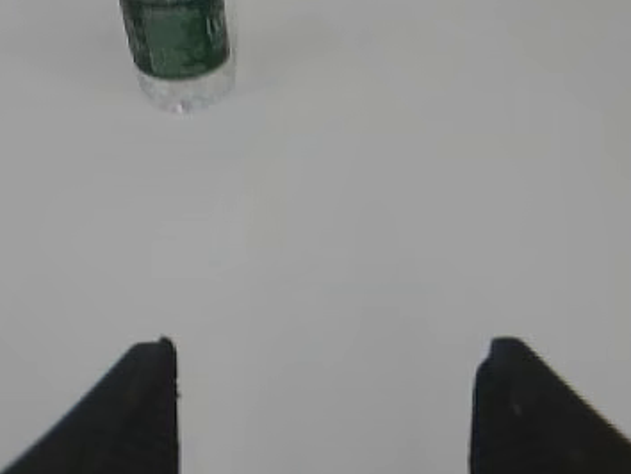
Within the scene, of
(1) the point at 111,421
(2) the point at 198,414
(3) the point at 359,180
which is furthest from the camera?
(3) the point at 359,180

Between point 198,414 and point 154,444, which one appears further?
point 198,414

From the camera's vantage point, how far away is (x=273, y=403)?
1.322ft

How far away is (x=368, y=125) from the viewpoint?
52.6 centimetres

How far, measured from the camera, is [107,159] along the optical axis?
510 millimetres

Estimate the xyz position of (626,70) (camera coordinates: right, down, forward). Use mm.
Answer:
(199, -107, 555)

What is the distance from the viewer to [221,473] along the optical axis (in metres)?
0.382

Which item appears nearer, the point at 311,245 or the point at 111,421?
the point at 111,421

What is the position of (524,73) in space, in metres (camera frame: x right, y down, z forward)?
(0.134, -0.104, 0.554)

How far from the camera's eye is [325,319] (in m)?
0.432

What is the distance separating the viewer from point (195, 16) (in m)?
0.490

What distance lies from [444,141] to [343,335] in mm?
151

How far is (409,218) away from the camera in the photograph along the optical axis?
475mm

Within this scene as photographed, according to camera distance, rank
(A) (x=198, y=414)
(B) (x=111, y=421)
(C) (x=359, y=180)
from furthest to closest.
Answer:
(C) (x=359, y=180), (A) (x=198, y=414), (B) (x=111, y=421)

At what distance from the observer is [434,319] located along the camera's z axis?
1.414 feet

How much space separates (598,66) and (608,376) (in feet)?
0.770

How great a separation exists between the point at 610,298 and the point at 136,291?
0.780ft

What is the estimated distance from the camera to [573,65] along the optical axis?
0.560 metres

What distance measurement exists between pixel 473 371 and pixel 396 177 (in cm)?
13.1

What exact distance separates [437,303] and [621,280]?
9.5 centimetres

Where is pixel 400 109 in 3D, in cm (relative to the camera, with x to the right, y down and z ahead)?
(5.2, -7.9, 53.5)

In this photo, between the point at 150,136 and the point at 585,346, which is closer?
the point at 585,346
